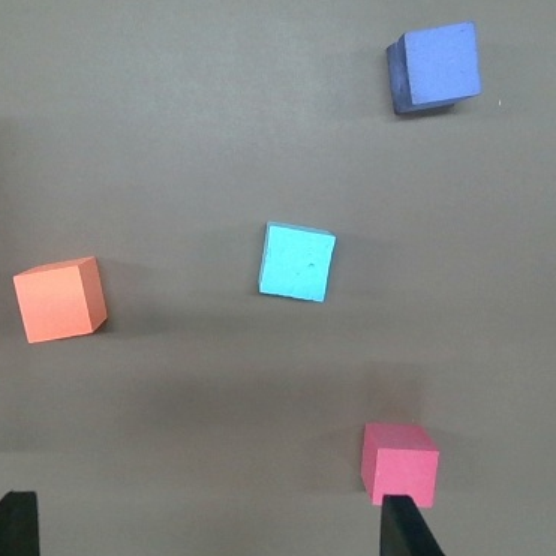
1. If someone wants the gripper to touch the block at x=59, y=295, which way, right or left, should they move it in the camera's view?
Left.
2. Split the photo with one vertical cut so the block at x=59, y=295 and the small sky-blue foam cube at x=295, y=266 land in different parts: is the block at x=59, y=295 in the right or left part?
Left.
